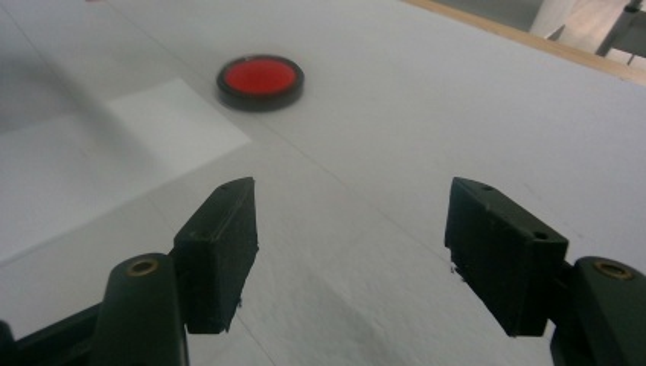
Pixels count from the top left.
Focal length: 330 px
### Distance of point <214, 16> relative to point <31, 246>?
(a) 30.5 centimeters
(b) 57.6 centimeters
a

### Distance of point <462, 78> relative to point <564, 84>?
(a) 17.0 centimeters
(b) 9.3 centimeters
b

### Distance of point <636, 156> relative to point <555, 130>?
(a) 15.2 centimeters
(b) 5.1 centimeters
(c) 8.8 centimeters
b

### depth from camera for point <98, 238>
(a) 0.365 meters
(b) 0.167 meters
b

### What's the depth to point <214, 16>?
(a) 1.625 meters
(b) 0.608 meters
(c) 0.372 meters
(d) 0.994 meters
c

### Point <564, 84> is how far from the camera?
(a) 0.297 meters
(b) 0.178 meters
a

